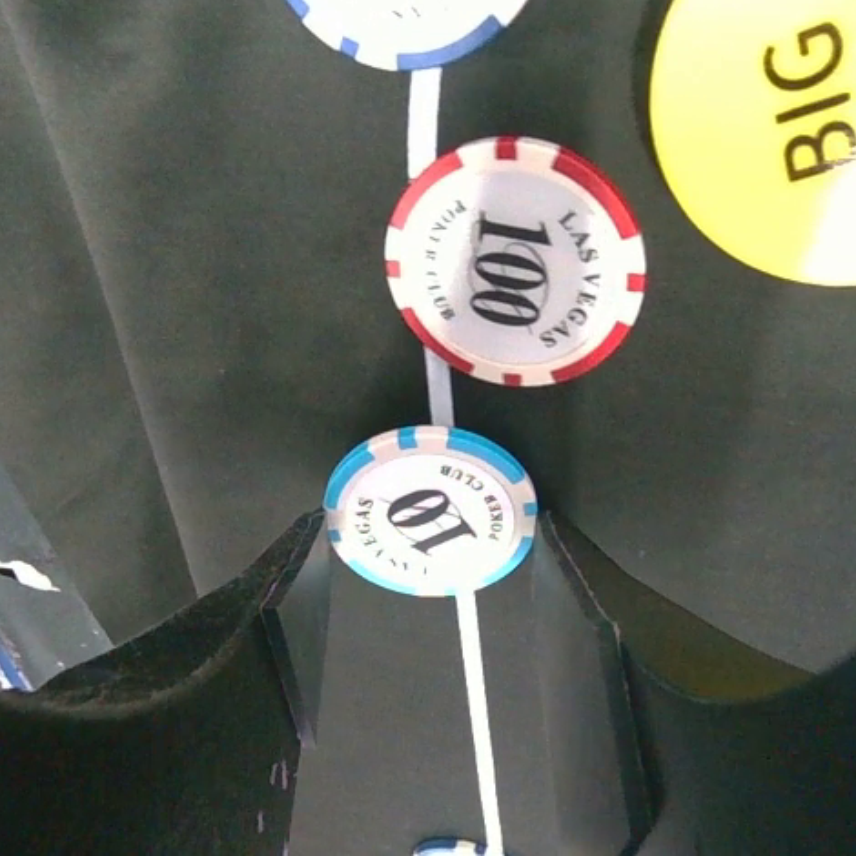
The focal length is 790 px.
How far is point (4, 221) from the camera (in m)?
0.14
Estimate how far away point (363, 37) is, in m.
0.11
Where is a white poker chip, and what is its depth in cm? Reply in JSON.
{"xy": [430, 492], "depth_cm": 14.3}
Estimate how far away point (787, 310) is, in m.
0.11
